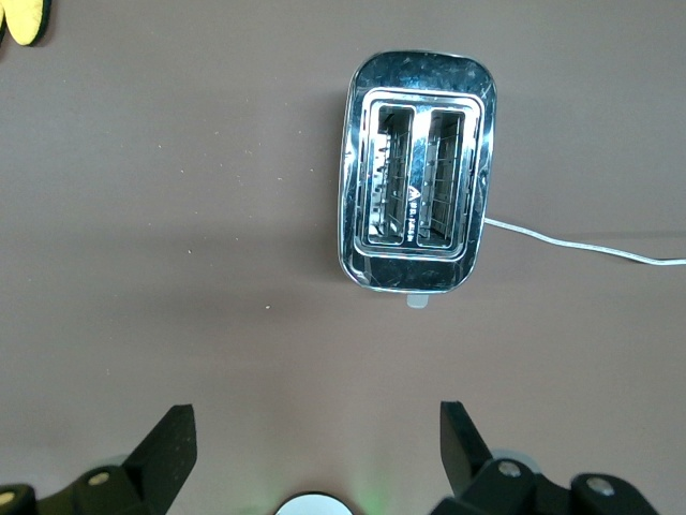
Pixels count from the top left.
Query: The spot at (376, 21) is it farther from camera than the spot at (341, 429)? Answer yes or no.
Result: no
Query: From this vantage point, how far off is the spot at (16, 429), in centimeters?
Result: roughly 67.3 cm
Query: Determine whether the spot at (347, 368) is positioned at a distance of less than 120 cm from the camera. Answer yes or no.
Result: yes
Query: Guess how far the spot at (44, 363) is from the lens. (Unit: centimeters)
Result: roughly 65.1 cm
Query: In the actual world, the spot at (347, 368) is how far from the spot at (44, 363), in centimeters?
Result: roughly 48.1 cm
